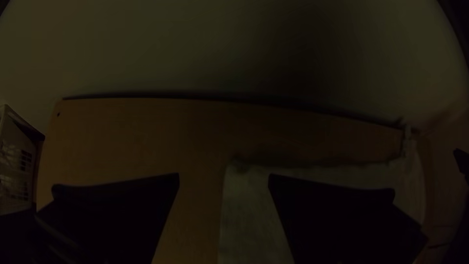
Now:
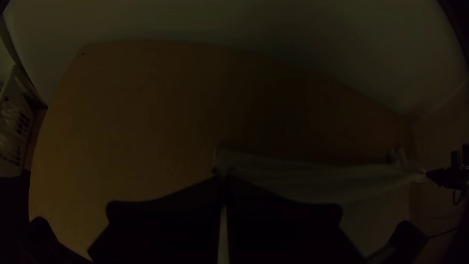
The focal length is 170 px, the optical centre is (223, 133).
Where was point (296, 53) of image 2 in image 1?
[320, 91]
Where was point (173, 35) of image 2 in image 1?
[153, 84]
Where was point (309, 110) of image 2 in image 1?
[332, 182]
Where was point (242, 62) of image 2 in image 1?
[248, 125]
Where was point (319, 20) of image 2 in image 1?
[356, 51]
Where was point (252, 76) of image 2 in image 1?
[262, 148]
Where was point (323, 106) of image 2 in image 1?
[348, 169]
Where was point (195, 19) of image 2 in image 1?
[177, 62]
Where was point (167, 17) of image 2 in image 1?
[139, 63]
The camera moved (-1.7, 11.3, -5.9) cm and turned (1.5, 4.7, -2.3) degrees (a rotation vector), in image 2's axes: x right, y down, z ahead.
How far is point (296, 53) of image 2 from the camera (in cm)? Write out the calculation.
Match in image 1: (320, 91)
Lens distortion: too large to triangulate
Depth by eye ≈ 30.2 cm
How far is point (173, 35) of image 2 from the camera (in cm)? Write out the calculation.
Match in image 1: (153, 84)
Lens distortion: too large to triangulate
Depth by eye ≈ 26.1 cm
